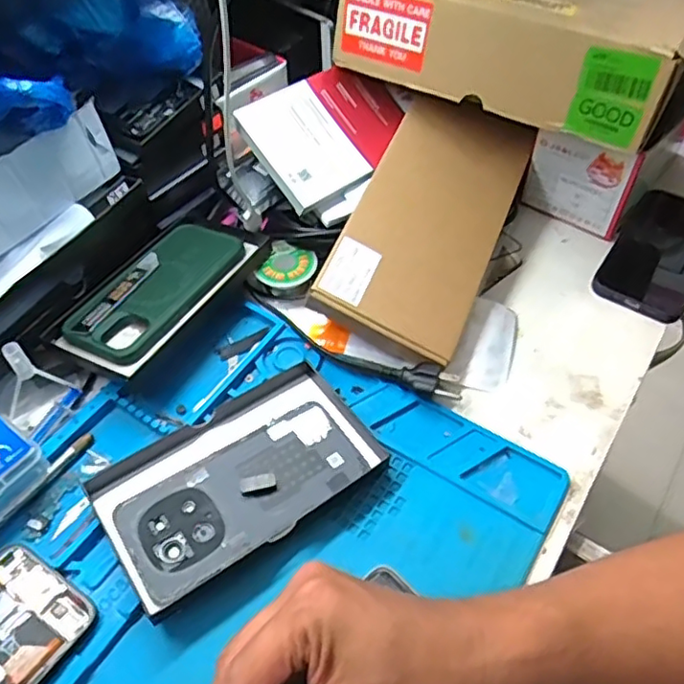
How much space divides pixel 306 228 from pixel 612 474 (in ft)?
3.15

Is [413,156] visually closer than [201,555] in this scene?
No

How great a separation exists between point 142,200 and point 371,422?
0.26 meters

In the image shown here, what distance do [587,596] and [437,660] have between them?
9.3 cm

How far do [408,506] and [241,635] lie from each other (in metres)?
0.15

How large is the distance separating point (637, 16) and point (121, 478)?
0.50 m

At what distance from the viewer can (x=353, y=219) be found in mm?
483

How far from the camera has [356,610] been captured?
0.919 feet

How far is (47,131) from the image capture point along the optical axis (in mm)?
444

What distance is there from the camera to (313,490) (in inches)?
16.11

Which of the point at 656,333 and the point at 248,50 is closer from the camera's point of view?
the point at 656,333

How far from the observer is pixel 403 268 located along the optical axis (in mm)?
480

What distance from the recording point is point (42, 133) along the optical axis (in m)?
0.44

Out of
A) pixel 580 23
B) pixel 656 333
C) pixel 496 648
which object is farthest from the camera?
pixel 656 333

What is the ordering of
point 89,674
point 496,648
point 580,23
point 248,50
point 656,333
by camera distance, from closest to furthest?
point 496,648, point 89,674, point 580,23, point 656,333, point 248,50

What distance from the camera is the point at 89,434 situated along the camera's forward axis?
445mm

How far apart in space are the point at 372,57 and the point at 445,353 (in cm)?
26.4

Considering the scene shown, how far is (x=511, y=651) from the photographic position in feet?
0.96

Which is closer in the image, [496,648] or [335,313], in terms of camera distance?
[496,648]

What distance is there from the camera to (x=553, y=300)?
1.721ft

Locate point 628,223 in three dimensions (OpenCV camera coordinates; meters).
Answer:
(0.346, -0.143, 0.746)

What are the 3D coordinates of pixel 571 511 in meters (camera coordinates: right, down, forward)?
(0.152, 0.112, 0.411)

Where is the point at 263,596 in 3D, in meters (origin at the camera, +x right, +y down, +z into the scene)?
(-0.048, 0.156, 0.380)
